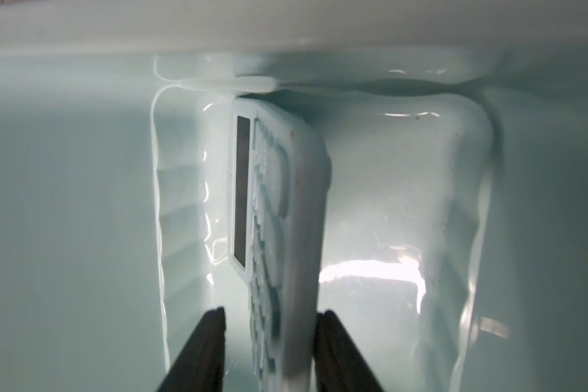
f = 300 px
does the storage box at pixel (42, 194) fall within 6 cm of gripper tips
Reply YES or NO. Answer: NO
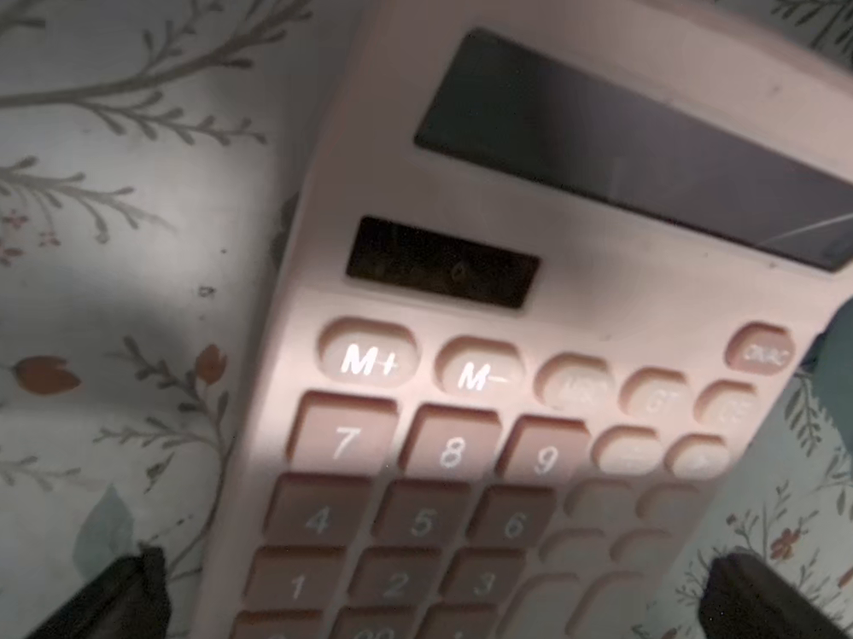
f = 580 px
does the pink calculator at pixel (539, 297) fall within 3 cm of gripper tips
Reply YES or NO. Answer: NO
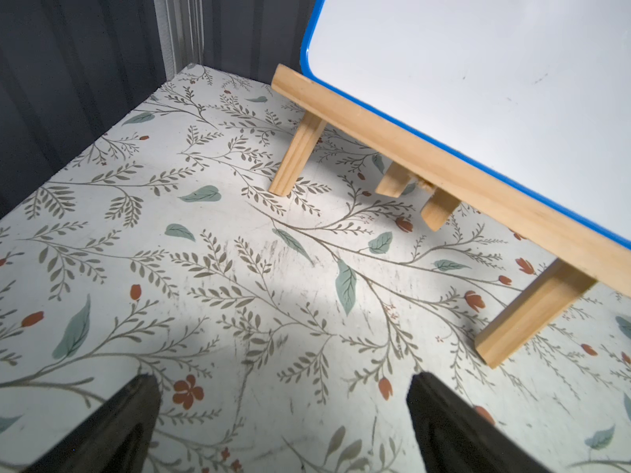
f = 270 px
does the wooden easel at pixel (435, 177) fall within 6 cm of gripper tips
Reply YES or NO. Answer: NO
